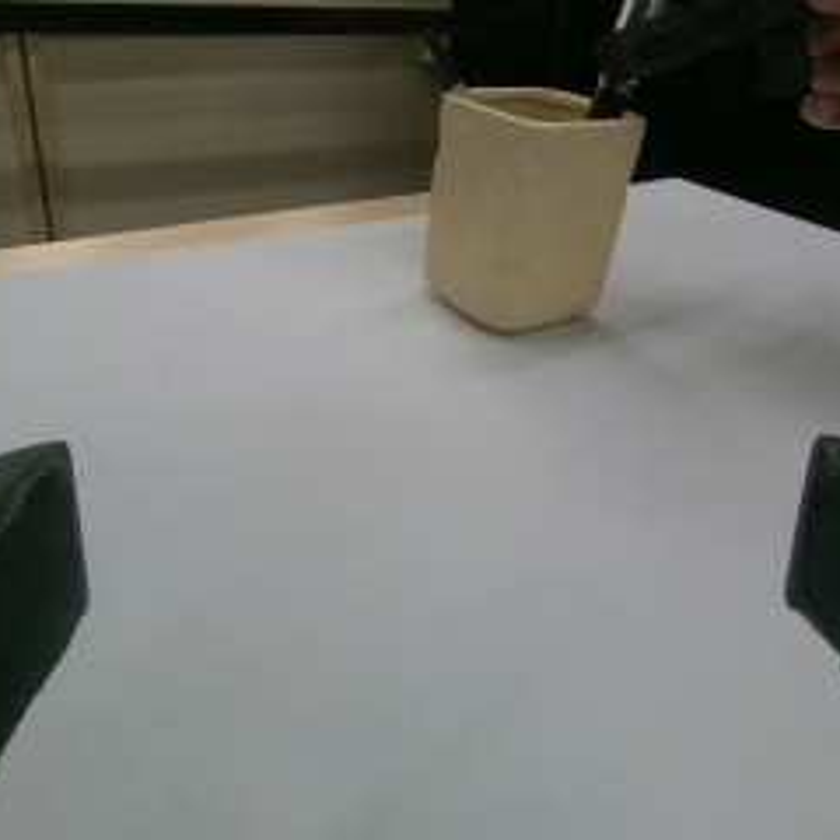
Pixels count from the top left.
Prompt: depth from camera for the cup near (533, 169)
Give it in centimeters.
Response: 34.9 centimeters

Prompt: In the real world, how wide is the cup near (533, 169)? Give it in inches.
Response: 3.8 inches

